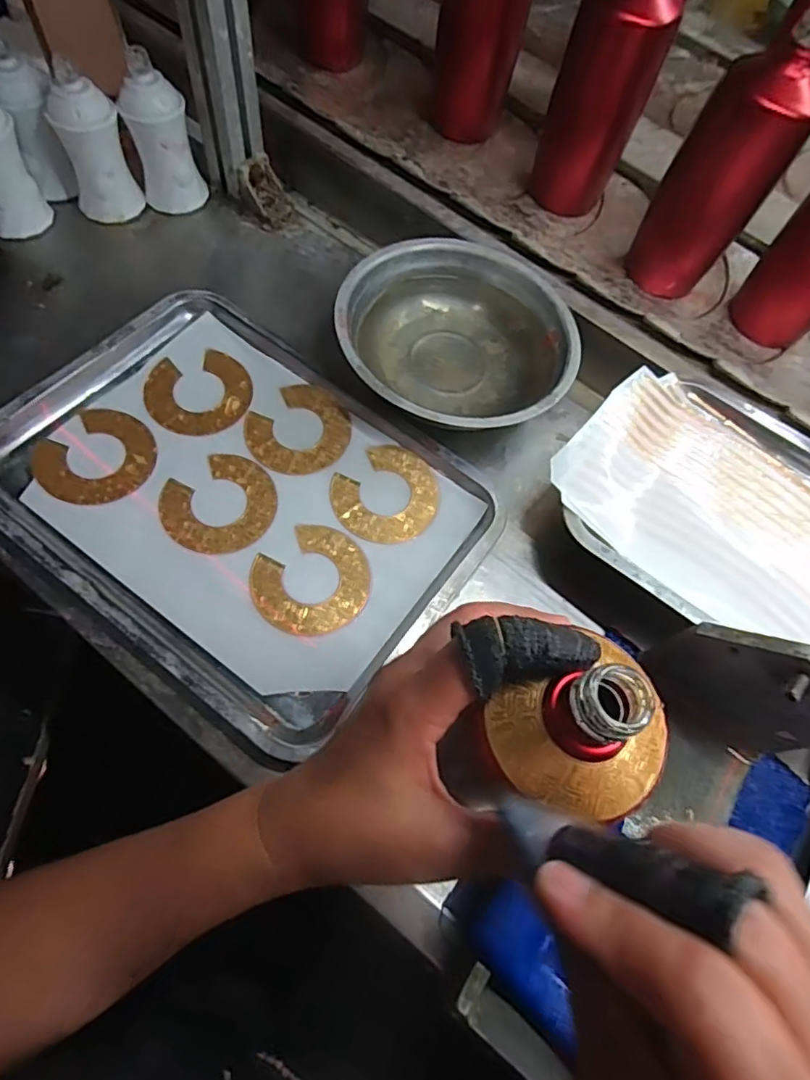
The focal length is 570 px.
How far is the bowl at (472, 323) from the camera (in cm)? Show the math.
Endpoints: (335, 334), (579, 334)
Real span: about 20.5 cm
Apparent span = 579 - 335 = 244 px
Depth = focal length * real span / apparent span = 570 * 20.5 / 244 = 47.9 cm
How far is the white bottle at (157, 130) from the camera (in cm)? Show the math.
Endpoints: (132, 45), (185, 214)
Real span: about 16.0 cm
Apparent span = sqrt((185 - 132)^2 + (214 - 45)^2) = 177 px
Depth = focal length * real span / apparent span = 570 * 16.0 / 177 = 51.5 cm
